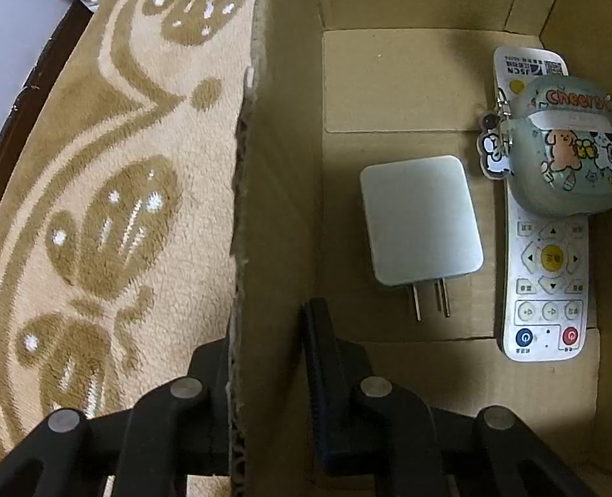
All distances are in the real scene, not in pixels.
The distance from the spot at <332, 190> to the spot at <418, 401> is 4.9 inches.
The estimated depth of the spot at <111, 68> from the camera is 10.6 inches.
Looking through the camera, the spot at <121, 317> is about 8.0 inches away.
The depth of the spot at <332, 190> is 7.3 inches.
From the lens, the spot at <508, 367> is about 6.1 inches away.
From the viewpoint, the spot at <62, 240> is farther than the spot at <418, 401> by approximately 6.2 inches.
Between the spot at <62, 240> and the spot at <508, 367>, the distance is 10.5 inches.
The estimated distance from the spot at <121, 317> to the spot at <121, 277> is 0.9 inches.
